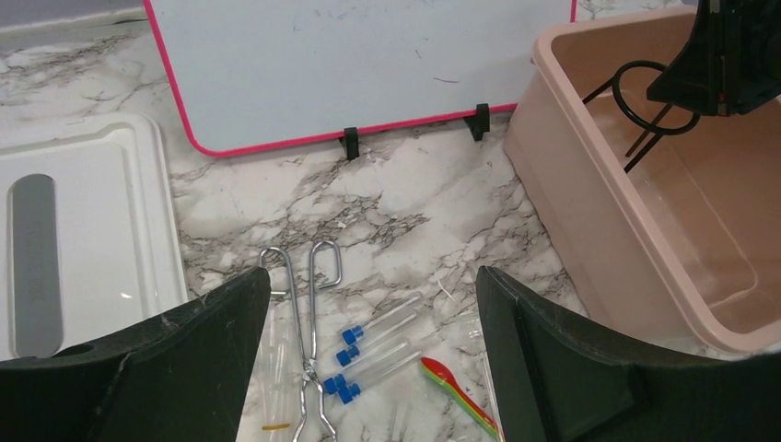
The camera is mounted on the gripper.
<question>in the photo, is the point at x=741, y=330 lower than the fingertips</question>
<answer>Yes.</answer>
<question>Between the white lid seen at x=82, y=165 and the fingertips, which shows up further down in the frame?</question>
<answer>The fingertips are further down in the frame.</answer>
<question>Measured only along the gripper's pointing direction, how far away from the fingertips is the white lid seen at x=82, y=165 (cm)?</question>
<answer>It's 20 centimetres.</answer>
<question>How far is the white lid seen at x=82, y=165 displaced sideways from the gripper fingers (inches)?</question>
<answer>Maybe 11 inches left.</answer>
